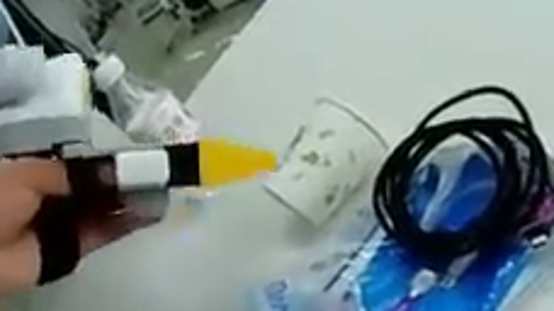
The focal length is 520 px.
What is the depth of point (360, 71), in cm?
51.3
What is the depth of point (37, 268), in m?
0.289
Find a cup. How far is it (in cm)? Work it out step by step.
Pixel: (334, 151)
Edges: (294, 212), (359, 115)
Size in pixels = √((359 − 294)² + (212 − 115)²) = 117 px
Physical size ≈ 8.3 cm
Distance = focal length × physical size / size in pixels = 520 × 8.3 / 117 = 36.9 cm
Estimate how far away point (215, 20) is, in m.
4.217
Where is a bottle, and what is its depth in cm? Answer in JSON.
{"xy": [147, 108], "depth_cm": 44.2}
